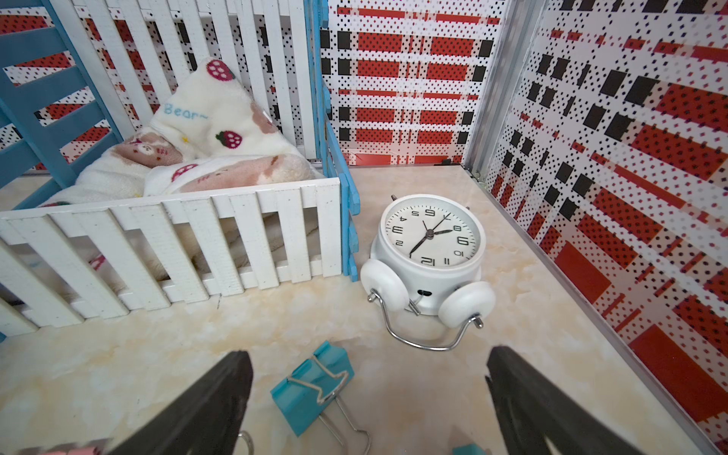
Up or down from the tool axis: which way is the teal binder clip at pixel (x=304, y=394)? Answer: down
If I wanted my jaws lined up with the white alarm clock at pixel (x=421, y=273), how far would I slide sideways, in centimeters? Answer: 4.5 centimeters right
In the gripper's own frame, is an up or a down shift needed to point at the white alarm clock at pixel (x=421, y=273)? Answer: down
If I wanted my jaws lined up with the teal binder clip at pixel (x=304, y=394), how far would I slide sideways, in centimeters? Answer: 4.0 centimeters left
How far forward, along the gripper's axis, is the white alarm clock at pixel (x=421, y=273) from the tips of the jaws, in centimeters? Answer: 11.2 centimeters
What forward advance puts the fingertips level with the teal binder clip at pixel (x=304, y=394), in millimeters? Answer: 38 millimeters
